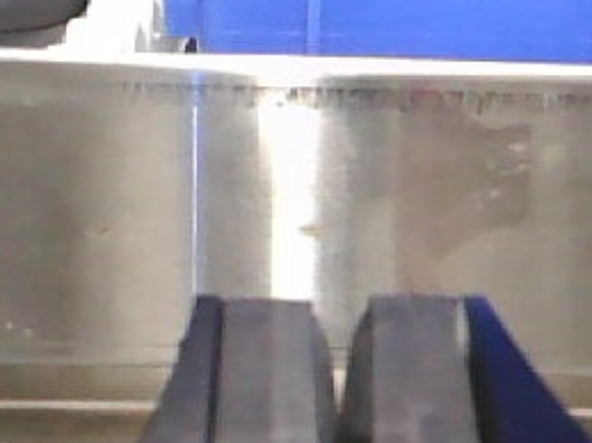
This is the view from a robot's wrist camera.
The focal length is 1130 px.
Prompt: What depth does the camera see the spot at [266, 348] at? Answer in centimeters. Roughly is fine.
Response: about 11 cm

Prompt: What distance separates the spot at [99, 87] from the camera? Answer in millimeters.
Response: about 230 mm

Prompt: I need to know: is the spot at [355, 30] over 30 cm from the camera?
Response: no

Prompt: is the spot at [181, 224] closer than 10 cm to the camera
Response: no

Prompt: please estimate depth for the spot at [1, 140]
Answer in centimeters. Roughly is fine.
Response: about 23 cm

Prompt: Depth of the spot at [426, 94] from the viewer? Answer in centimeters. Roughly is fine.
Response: about 24 cm

